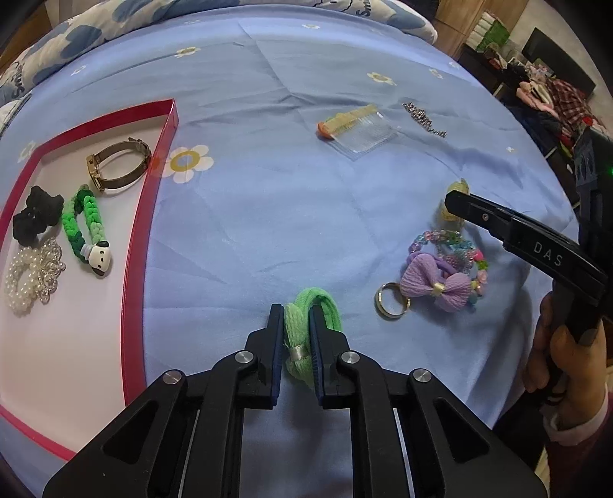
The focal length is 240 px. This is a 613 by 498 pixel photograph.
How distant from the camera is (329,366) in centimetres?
7.7

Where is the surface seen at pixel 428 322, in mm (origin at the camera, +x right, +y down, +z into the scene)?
(90, 47, 136)

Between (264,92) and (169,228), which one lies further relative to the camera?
(264,92)

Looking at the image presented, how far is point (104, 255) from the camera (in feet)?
0.369

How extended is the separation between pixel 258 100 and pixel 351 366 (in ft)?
0.821

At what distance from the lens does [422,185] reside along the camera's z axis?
193mm

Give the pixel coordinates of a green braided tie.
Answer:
(86, 230)

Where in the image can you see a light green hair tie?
(303, 337)

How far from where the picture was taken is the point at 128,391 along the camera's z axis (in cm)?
7.4

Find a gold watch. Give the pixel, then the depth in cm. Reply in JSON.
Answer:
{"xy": [115, 169], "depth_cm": 15.5}

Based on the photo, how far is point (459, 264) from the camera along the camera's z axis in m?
0.154

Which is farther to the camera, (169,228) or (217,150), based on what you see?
(217,150)

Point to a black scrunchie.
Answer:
(36, 215)

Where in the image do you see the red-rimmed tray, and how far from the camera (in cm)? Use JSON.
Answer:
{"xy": [134, 245], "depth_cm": 11.0}

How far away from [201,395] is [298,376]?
5.7 centimetres

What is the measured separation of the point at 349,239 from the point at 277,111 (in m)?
0.153

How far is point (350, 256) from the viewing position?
150 mm

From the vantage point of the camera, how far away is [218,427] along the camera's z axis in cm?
4.7

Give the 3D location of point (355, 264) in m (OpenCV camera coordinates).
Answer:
(0.038, 0.008, 0.148)

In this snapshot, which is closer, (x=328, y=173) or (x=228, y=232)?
(x=228, y=232)

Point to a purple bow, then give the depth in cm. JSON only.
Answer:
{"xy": [437, 285], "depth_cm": 12.6}

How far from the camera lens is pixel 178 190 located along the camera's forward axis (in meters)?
0.154

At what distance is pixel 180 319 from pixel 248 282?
0.148ft
